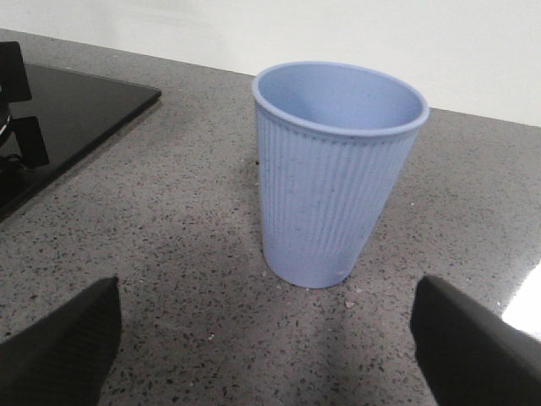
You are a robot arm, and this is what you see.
Measure longest side of the pale blue ribbed cup at 308,105.
11.8 centimetres
How much is the width of the pale blue ribbed cup at 308,105?
6.7 centimetres
Depth reading at the pale blue ribbed cup at 308,105?
22.9 centimetres
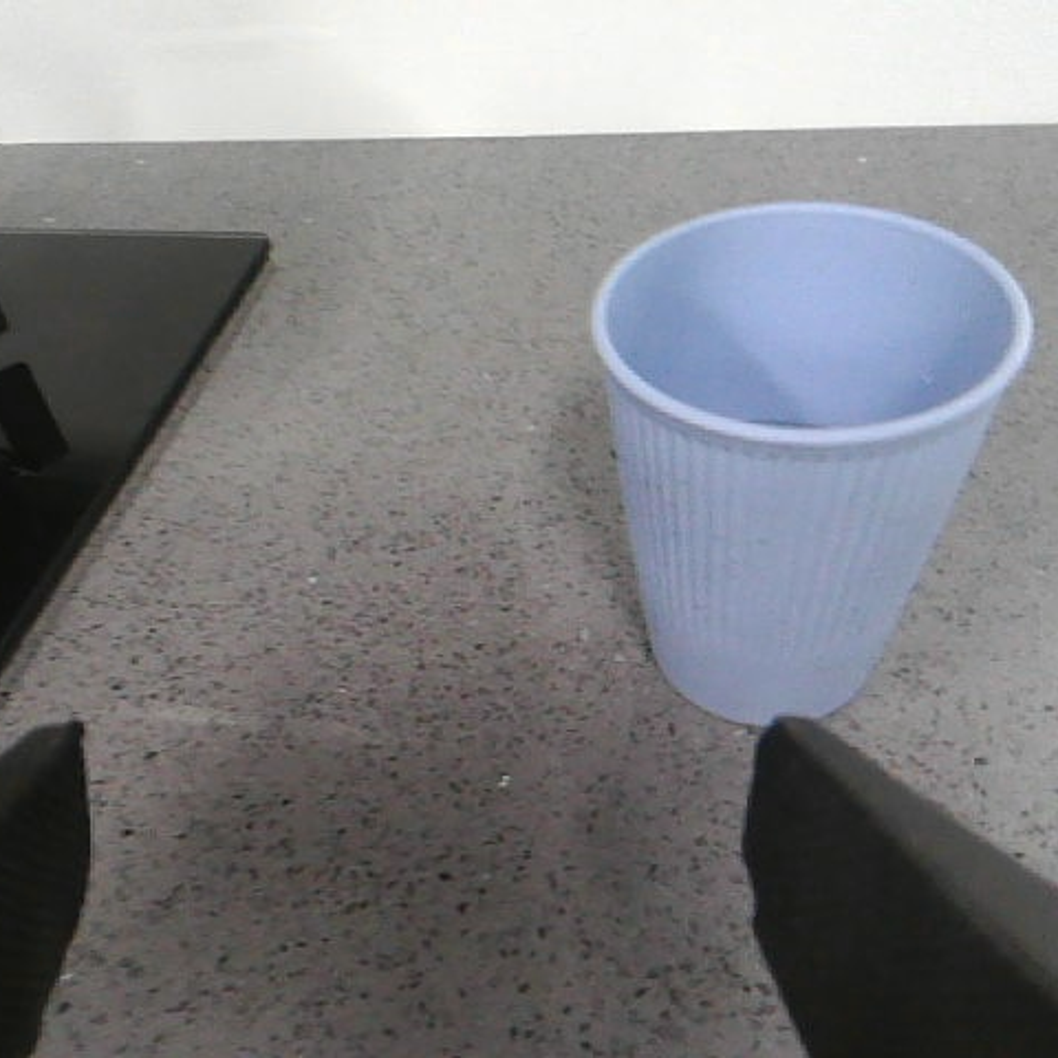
Depth reading at the pale blue ribbed cup at 810,358?
26.2 centimetres
